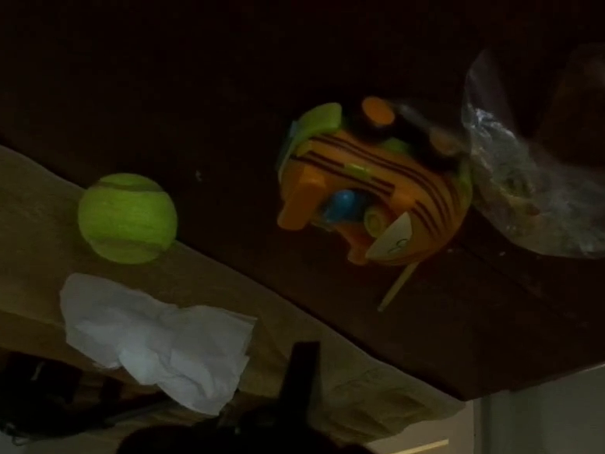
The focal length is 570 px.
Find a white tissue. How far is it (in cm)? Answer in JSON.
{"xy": [156, 339], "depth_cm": 51.9}
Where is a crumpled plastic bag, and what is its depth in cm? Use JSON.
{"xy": [561, 195], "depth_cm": 32.2}
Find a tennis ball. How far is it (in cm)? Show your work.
Pixel: (128, 218)
Edge pixels: (126, 173), (126, 264)
Apparent size = 264 - 173 = 91 px
Real size ~ 6.1 cm
Distance from the camera = focal length * real size / apparent size = 570 * 6.1 / 91 = 38.2 cm
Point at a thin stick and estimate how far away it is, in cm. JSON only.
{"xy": [398, 287], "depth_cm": 48.7}
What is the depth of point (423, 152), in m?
0.333
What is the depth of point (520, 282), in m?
0.467
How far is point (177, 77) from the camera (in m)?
0.338
